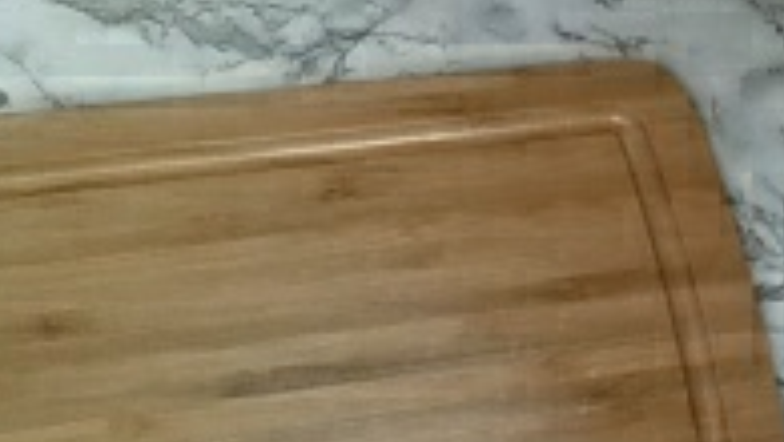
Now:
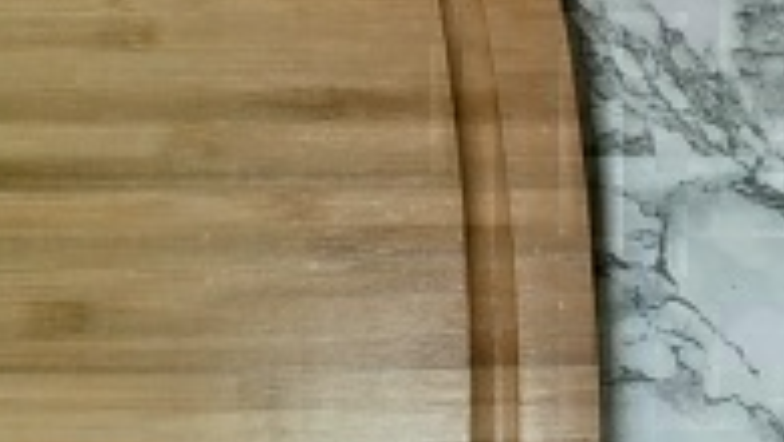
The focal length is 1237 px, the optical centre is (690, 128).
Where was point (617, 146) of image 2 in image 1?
[766, 295]
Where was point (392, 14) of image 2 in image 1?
[607, 217]
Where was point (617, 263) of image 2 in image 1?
[781, 382]
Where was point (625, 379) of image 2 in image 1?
out of view
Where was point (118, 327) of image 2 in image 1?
out of view
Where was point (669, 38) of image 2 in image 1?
out of view
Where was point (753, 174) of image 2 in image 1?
out of view
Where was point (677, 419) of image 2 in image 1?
out of view
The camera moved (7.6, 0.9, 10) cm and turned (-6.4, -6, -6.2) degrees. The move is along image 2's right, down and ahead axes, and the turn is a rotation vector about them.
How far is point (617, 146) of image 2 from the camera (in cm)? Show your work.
In image 1: (766, 295)
Lens distortion: small
Corrected for the turn = (766, 295) rotated by (6.4, 6, 6.2) degrees = (885, 171)
Disparity in x = 885 - 617 = 268 px
Pixels from centre = 885 - 690 = 195 px
Depth = (focal length * move right - pixels from centre * move ahead) / disparity = (1237 * 7.6 - 195 * 10) / 268 = (9401.2 - 1950) / 268 = 7451.2 / 268 = 27.8 cm
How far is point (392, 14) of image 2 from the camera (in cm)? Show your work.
In image 1: (607, 217)
Lens distortion: small
Corrected for the turn = (607, 217) rotated by (6.4, 6, 6.2) degrees = (735, 76)
Disparity in x = 735 - 392 = 343 px
Pixels from centre = 735 - 690 = 45 px
Depth = (focal length * move right - pixels from centre * move ahead) / disparity = (1237 * 7.6 - 45 * 10) / 343 = (9401.2 - 450) / 343 = 8951.2 / 343 = 26.1 cm
